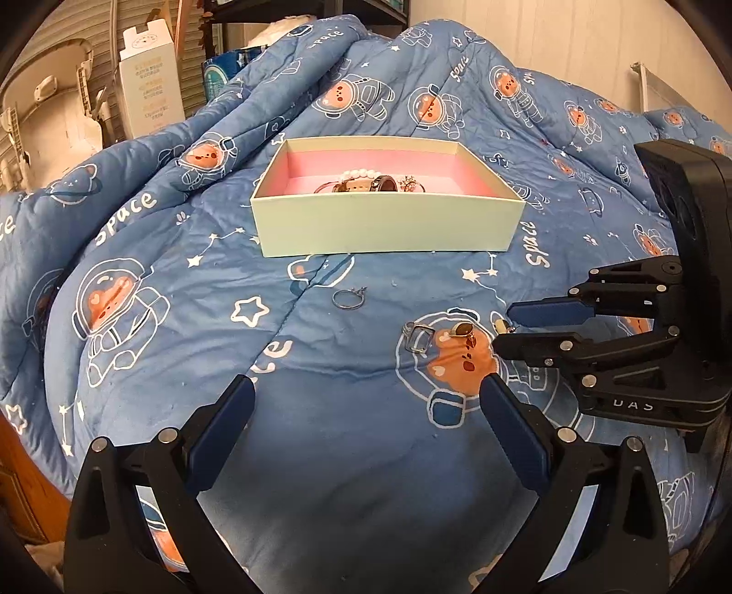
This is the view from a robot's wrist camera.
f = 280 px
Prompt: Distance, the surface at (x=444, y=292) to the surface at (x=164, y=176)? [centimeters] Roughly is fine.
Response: 29cm

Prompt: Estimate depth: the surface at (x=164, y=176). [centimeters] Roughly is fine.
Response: 22cm

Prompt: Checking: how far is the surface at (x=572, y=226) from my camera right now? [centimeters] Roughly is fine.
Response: 26cm

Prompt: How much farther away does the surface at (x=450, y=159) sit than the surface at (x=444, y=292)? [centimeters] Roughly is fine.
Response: 12cm

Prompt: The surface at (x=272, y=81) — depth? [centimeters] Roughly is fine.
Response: 28cm

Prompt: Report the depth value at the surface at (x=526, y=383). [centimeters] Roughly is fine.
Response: 13cm

